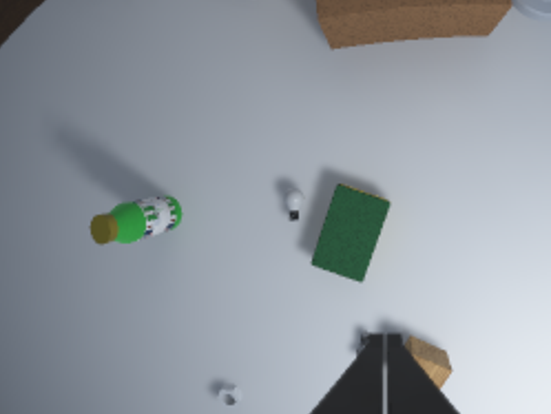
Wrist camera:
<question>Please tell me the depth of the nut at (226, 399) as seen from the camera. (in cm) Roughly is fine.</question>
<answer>50</answer>
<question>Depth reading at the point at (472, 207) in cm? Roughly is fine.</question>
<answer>38</answer>
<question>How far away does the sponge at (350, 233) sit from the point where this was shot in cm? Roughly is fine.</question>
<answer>40</answer>
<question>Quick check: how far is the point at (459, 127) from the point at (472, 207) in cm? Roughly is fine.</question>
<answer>9</answer>
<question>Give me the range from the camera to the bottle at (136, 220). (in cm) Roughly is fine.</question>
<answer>40</answer>
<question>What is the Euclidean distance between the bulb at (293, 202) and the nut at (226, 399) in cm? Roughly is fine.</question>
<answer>30</answer>
